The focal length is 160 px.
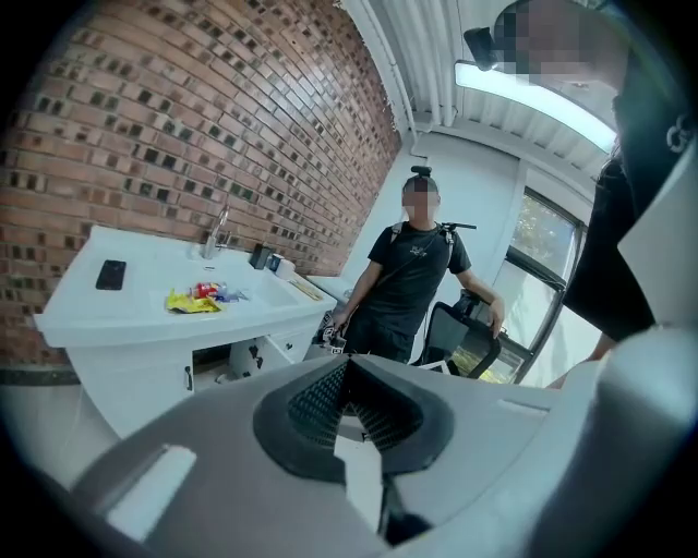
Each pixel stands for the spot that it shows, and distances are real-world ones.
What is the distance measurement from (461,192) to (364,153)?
1.005 meters

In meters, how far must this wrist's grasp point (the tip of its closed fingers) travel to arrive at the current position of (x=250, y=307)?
0.731

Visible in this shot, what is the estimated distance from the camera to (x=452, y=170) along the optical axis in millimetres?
1369

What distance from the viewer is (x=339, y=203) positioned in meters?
1.288

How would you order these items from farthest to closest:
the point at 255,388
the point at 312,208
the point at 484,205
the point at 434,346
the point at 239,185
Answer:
the point at 484,205
the point at 312,208
the point at 434,346
the point at 239,185
the point at 255,388

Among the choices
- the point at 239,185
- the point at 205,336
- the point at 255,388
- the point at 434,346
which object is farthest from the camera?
the point at 434,346

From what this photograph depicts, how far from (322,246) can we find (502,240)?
1.631 m

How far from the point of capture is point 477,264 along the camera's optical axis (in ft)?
4.139

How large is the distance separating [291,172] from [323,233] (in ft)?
1.843

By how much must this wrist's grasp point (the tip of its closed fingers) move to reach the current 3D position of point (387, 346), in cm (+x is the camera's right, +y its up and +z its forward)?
(17.8, -29.1, 65.2)

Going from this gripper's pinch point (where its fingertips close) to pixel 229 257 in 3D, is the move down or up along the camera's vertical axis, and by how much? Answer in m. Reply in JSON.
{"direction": "up", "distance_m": 0.144}

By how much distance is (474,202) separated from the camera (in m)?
1.278

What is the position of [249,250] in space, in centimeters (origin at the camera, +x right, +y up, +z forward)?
(-56.2, 14.6, 83.5)

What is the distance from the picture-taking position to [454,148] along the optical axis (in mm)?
1350

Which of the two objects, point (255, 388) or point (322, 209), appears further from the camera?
point (322, 209)

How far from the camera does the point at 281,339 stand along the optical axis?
665 millimetres

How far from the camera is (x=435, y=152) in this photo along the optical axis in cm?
143.6

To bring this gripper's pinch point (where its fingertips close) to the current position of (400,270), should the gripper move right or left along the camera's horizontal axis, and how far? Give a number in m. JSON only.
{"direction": "right", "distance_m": 0.249}

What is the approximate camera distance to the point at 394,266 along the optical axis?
829 millimetres

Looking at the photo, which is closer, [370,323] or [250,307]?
[250,307]

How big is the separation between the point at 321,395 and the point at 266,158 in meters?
0.949

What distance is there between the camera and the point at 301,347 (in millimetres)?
843

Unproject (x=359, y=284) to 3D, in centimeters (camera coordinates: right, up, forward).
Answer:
(5.6, -5.1, 94.0)

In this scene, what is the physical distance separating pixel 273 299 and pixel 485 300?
1042 mm

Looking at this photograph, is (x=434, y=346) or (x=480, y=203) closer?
(x=434, y=346)

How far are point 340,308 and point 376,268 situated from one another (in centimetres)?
32.4

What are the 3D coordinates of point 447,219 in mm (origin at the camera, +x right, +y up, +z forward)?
(931, 538, 1390)
